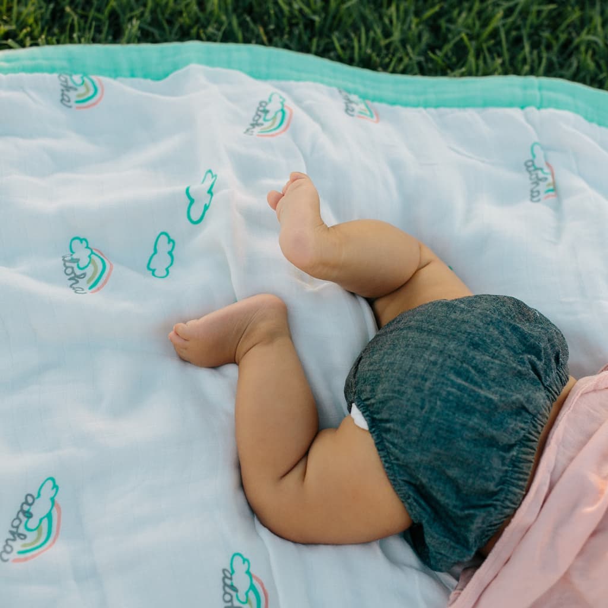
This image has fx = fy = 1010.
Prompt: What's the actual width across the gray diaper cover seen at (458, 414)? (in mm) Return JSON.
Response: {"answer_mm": 250}

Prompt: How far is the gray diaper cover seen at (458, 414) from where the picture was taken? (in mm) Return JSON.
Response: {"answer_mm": 903}

